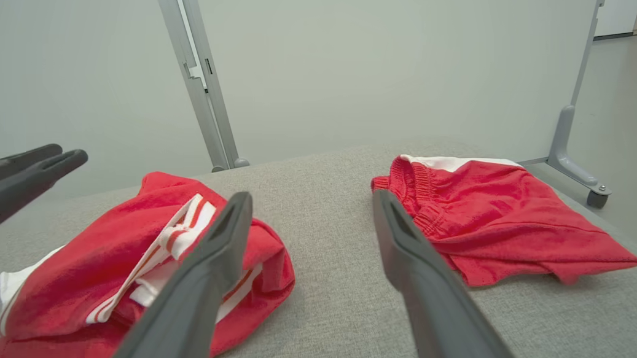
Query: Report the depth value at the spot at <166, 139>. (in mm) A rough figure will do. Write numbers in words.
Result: Seven hundred thirty-three millimetres
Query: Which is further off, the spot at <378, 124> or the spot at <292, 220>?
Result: The spot at <378, 124>
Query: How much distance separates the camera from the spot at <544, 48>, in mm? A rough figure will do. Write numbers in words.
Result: Seven hundred ninety-five millimetres
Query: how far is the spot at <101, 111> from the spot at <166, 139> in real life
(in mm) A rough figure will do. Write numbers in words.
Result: One hundred fifty-seven millimetres
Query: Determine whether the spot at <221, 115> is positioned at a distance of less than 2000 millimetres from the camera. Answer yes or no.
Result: Yes
